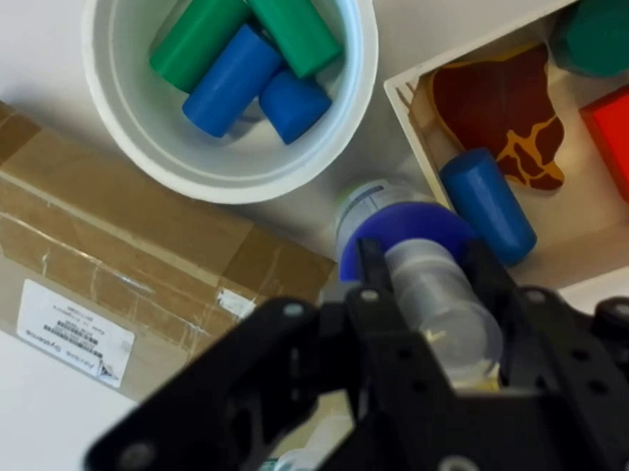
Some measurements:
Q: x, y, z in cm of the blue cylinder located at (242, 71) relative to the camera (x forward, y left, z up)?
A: (29.1, 4.5, 8.0)
